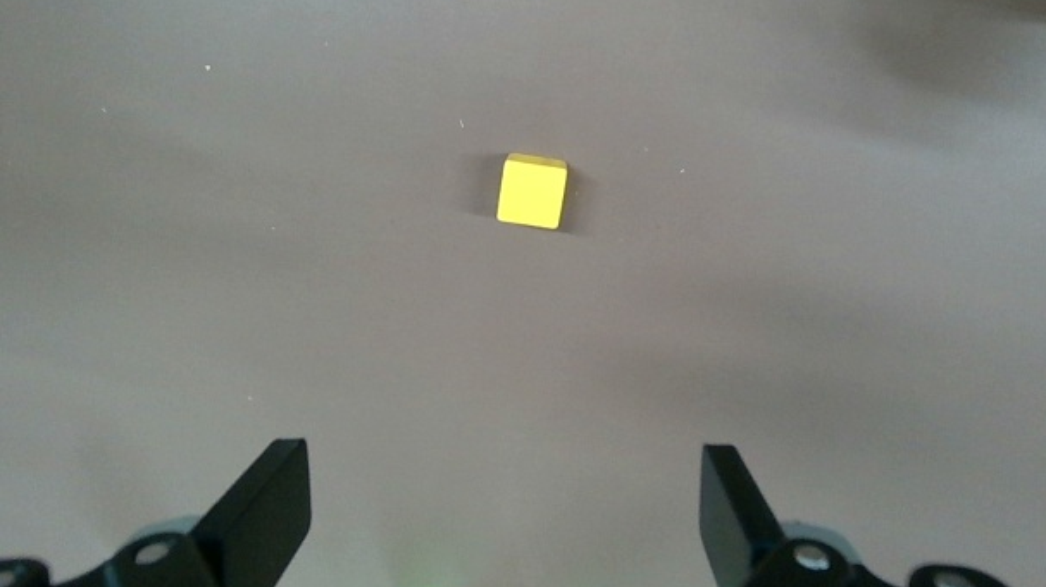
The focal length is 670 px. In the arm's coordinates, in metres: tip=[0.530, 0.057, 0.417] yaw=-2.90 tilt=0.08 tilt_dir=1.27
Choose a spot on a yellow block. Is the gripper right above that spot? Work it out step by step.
Yellow block: pixel (535, 181)
Going straight down, the gripper lands at: (557, 206)
Error right in the picture ≈ -0.017 m
Error up in the picture ≈ 0.020 m
Picture right, in the arm's axes = (cos(yaw), sin(yaw)) = (cos(-2.90), sin(-2.90)) = (-0.971, -0.239)
Picture up, in the arm's axes = (-sin(yaw), cos(yaw)) = (0.239, -0.971)
Move = error right · picture right + error up · picture up = -0.017 · (-0.971, -0.239) + 0.020 · (0.239, -0.971) = (0.021, -0.015) m
Goal = tip + move = (0.530, 0.057) + (0.021, -0.015) = (0.551, 0.042) m
Distance to move = √(0.021² + (-0.015)²) = 0.026 m
Lined up (within 0.02 m)? 0.026 ≥ 0.02, so no
